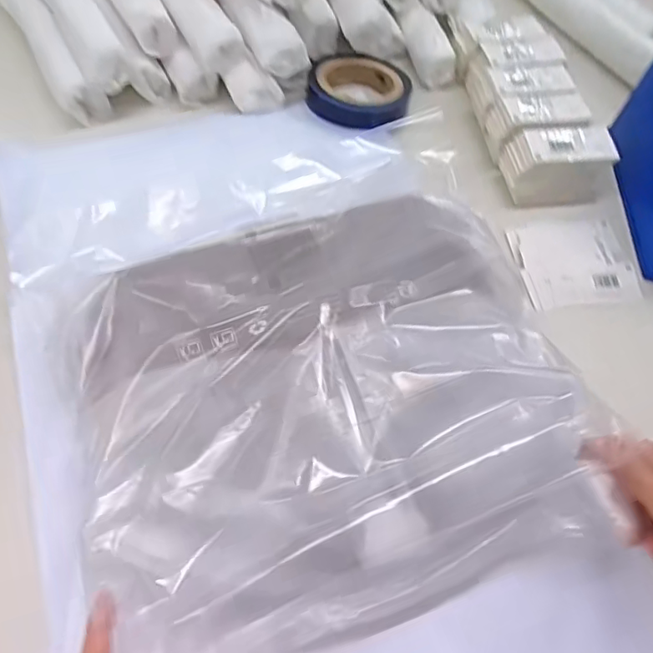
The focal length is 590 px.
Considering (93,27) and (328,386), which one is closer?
(328,386)

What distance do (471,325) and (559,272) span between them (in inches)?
6.93

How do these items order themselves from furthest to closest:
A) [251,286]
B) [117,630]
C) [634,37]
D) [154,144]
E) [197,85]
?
[634,37] > [197,85] > [154,144] > [251,286] > [117,630]

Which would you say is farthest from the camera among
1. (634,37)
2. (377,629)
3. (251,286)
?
(634,37)

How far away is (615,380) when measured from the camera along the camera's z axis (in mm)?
912

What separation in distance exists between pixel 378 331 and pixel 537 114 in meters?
0.326

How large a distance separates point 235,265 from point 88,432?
0.494 ft

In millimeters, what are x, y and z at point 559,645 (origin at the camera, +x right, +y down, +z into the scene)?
(156, 213, 393)

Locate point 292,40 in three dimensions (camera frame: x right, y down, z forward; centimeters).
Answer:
(-3.4, -28.9, 59.4)

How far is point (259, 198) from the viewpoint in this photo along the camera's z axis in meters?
0.504

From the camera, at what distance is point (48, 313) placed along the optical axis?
438mm

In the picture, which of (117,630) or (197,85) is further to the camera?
(197,85)

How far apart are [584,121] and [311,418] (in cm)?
43.5

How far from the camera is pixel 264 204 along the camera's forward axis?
0.504 meters

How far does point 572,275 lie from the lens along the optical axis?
55.0cm

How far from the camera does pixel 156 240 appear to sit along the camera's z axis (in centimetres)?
47.5

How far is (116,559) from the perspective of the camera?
12.88 inches

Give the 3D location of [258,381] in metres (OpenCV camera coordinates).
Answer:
(-0.043, 0.035, 0.375)

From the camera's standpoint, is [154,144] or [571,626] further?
[154,144]

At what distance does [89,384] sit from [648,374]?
32.38 inches

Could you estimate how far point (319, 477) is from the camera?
0.360 m

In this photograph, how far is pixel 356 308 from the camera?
413mm

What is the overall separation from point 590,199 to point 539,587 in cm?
37.6
